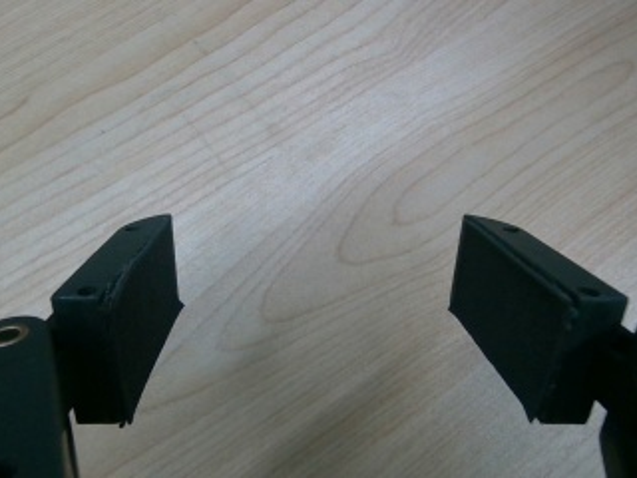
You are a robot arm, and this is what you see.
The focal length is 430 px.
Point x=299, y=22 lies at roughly 172 millimeters from the camera.
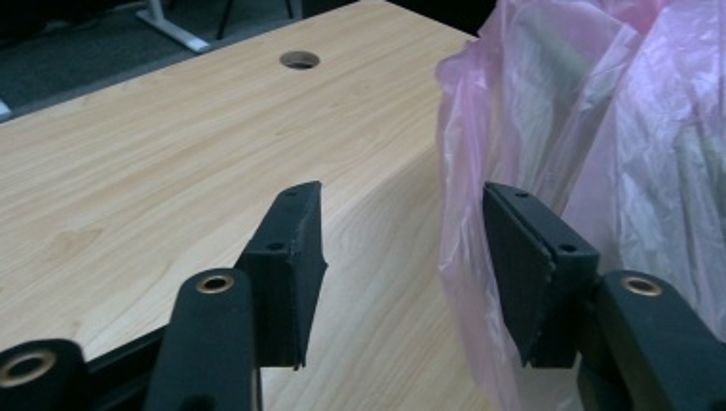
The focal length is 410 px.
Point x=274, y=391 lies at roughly 236 millimeters from the camera.
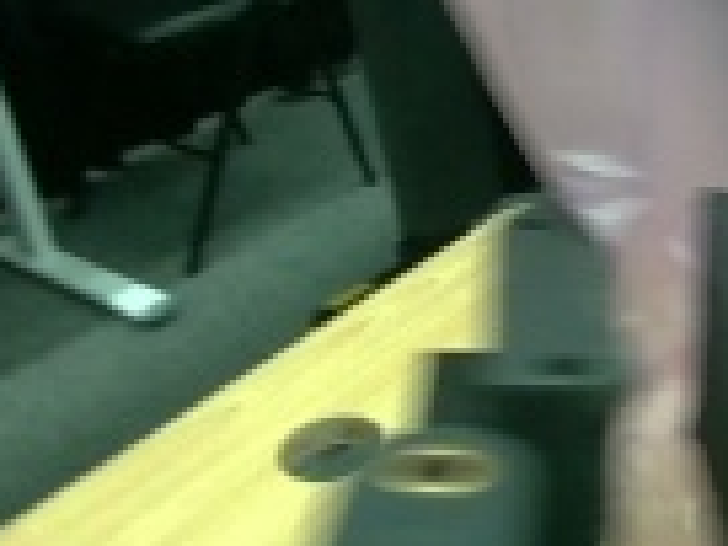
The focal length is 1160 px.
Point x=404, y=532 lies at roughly 67 millimeters from the camera.
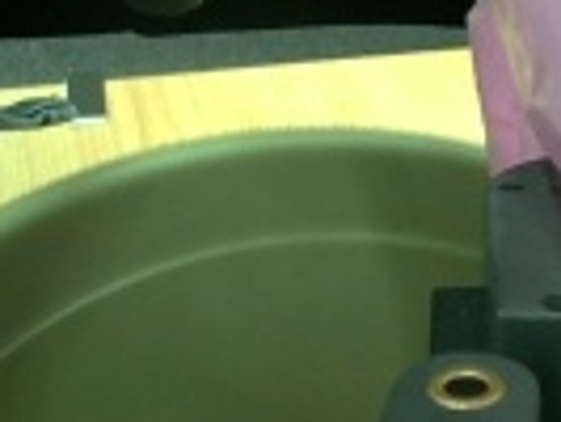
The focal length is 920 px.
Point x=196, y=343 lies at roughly 252 millimeters from the camera.
